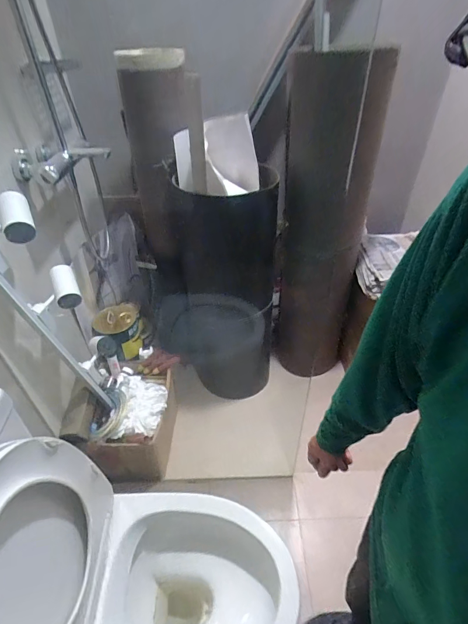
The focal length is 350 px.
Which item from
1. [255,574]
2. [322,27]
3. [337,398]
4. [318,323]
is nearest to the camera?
[337,398]

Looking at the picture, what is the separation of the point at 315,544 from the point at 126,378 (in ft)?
2.740

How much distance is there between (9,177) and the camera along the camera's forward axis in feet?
3.291

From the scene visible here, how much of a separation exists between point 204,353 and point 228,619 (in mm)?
774

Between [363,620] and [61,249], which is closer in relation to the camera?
[363,620]

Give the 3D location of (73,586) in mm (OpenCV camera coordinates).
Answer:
(-281, 483, 614)

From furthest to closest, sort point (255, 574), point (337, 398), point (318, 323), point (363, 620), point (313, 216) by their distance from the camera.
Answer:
point (318, 323) > point (313, 216) > point (255, 574) > point (363, 620) > point (337, 398)

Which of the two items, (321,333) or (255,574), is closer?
(255,574)

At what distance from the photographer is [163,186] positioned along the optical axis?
4.062 feet

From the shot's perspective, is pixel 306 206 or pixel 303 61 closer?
pixel 303 61

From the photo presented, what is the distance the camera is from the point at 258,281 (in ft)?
4.771

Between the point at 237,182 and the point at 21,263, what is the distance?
73.1 cm

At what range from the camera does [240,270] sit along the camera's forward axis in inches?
54.70

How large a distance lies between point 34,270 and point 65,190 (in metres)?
0.272

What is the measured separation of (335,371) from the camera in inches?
65.34

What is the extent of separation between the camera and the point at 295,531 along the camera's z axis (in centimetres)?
117.0

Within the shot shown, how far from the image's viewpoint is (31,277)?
1.131m

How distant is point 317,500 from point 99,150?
133.9 centimetres

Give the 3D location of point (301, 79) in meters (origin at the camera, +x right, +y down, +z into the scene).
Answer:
(0.218, -0.747, 1.124)

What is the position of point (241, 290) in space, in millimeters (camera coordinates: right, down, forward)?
(32, -89, 1423)

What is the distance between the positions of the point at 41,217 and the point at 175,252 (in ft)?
1.481

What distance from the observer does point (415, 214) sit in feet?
5.623

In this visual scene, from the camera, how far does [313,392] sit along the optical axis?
1626mm
